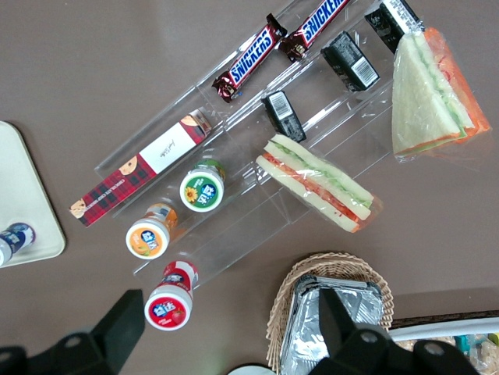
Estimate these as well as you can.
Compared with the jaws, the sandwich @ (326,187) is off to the right.
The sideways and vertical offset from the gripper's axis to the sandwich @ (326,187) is 9 centimetres right and 3 centimetres up.
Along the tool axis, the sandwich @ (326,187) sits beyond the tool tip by 18 centimetres.
